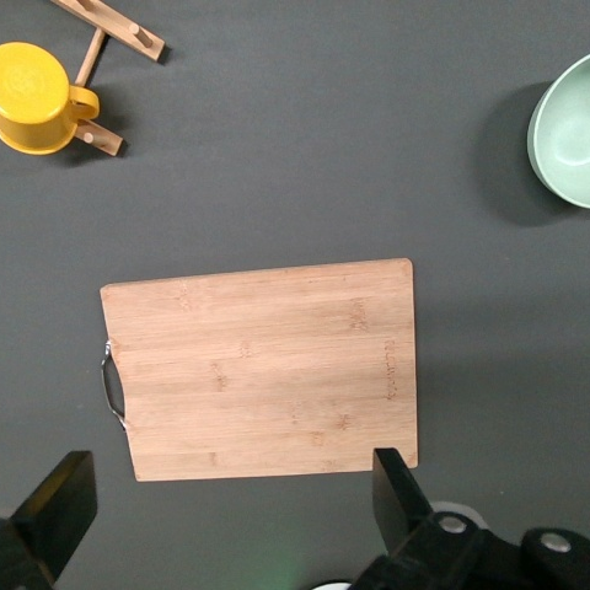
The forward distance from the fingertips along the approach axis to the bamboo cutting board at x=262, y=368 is 36 cm.
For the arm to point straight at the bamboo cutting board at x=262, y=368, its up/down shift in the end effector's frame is 4 cm down.
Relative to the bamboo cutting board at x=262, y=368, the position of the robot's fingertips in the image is lower.
